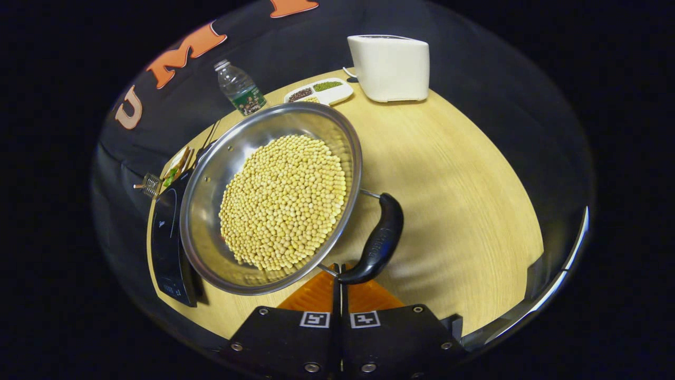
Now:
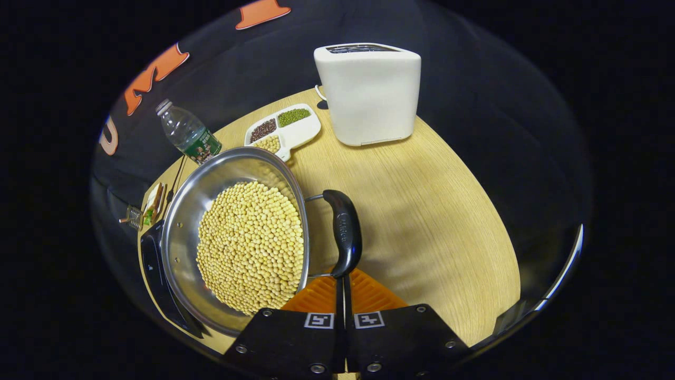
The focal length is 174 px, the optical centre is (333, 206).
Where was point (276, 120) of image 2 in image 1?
[311, 88]
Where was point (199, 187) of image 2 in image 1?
[244, 134]
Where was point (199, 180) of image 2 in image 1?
[245, 128]
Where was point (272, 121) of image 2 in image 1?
[308, 89]
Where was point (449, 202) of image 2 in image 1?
[456, 140]
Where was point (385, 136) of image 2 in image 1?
[405, 97]
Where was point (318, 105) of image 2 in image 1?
[348, 80]
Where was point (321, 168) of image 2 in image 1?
[356, 116]
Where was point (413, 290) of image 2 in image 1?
[438, 198]
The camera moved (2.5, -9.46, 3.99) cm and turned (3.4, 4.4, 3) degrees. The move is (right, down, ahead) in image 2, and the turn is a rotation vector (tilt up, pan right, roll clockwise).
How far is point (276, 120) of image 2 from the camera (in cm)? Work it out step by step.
In image 1: (311, 88)
Lens distortion: too large to triangulate
Estimated depth ≈ 28.0 cm
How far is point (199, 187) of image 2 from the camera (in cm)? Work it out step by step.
In image 1: (244, 134)
Lens distortion: too large to triangulate
Estimated depth ≈ 20.6 cm
